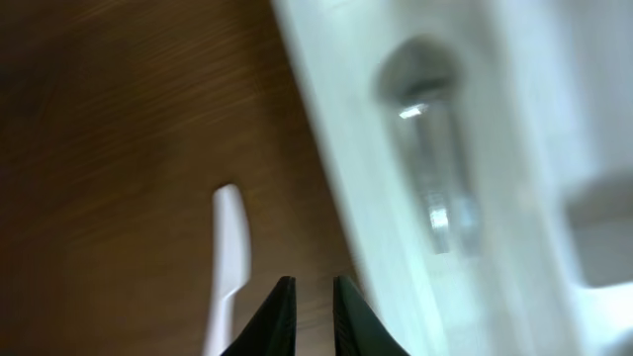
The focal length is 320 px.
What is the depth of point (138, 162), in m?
0.239
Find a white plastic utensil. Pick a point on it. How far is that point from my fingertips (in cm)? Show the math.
Where the fingertips would meet: pixel (314, 292), depth ≈ 9.5 cm
White plastic utensil: pixel (231, 242), depth ≈ 23.3 cm
Ahead = object depth - fingertip depth = 23.3 - 9.5 = 13.8 cm
Right of the fingertips ≈ -6.1 cm
Down from the fingertips ≈ 1.3 cm
Total distance = √(ahead² + right² + down²) = √(13.8² + (-6.1)² + 1.3²) = 15.1 cm
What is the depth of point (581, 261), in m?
0.191
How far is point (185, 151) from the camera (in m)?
0.231
